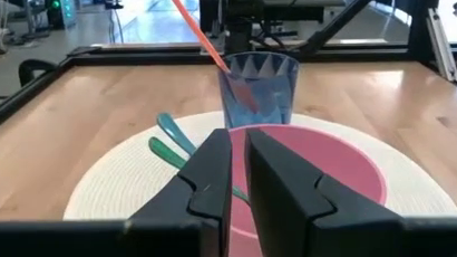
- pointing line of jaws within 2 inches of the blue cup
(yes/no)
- no
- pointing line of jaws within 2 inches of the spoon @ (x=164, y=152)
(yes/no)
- no
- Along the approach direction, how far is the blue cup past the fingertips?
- 9.4 inches
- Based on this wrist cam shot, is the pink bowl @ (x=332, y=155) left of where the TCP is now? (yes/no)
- no
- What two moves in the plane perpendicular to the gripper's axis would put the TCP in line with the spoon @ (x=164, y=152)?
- left 1.5 inches, then down 3.7 inches
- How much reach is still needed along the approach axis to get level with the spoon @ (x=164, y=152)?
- 5.7 inches
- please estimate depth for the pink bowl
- 12.3 inches
